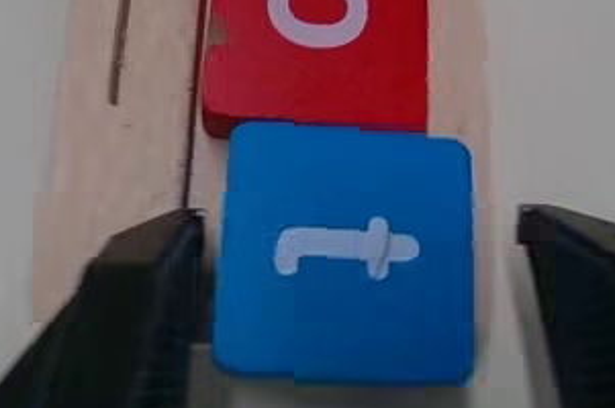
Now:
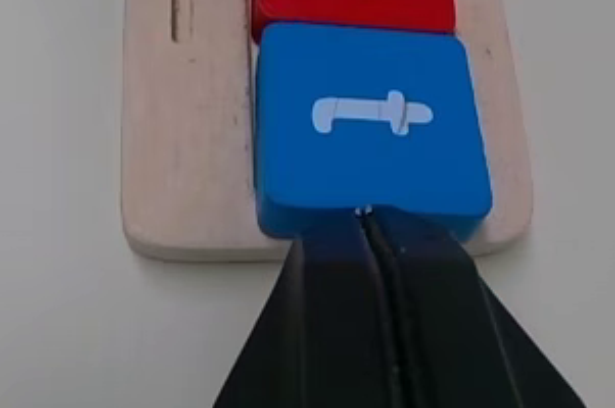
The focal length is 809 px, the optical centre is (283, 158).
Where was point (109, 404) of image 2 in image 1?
out of view
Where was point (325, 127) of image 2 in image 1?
moved
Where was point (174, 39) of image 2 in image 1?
moved
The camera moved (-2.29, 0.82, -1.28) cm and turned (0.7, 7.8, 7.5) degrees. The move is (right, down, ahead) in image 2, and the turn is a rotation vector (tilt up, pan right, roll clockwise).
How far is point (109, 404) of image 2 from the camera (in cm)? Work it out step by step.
Match in image 1: out of view, so can't triangulate
Depth by eye: about 12.1 cm
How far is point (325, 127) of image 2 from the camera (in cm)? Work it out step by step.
Match in image 1: it moved, so can't triangulate
Depth by eye: about 12.0 cm
